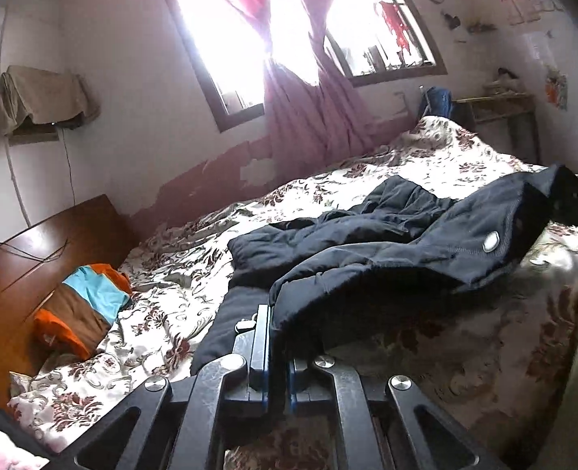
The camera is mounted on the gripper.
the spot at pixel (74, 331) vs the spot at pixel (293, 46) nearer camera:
The spot at pixel (74, 331)
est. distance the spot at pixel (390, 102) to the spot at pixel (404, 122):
16 centimetres
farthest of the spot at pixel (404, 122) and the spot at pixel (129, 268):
The spot at pixel (404, 122)
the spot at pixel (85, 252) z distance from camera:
95 centimetres
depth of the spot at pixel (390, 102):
142 centimetres
